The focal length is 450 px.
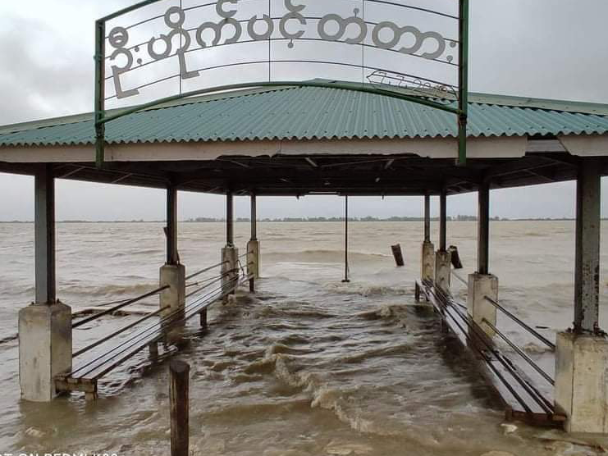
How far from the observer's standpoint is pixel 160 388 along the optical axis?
742cm

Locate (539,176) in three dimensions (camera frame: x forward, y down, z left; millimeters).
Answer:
(8719, -982, -4481)

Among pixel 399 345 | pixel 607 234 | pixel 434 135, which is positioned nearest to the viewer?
pixel 434 135

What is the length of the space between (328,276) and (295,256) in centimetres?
1124

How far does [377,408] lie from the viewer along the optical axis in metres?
6.71

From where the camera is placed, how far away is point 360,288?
58.0 ft

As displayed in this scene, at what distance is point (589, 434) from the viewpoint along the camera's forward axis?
5.69 metres

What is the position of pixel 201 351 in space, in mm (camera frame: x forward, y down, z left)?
(9576, 2589, 2159)

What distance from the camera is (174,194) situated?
11.7 meters

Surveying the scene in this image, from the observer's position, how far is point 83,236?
68136 mm

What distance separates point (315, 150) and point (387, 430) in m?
3.71

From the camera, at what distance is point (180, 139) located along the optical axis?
561cm

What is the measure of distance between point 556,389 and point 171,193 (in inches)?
364

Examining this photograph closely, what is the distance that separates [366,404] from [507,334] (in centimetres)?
613

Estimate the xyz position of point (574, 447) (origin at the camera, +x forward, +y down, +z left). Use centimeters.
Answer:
(539, 254, -313)

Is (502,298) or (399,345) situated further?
(502,298)

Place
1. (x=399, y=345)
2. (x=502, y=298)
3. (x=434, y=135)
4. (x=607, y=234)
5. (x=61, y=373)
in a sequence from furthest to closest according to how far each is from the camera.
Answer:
(x=607, y=234)
(x=502, y=298)
(x=399, y=345)
(x=61, y=373)
(x=434, y=135)

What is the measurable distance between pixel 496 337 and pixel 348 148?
7534 mm

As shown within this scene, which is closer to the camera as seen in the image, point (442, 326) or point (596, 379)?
point (596, 379)

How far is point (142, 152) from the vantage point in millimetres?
5757

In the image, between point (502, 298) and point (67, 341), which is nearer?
point (67, 341)

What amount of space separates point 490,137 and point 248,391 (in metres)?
5.19

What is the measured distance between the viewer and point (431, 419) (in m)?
6.32
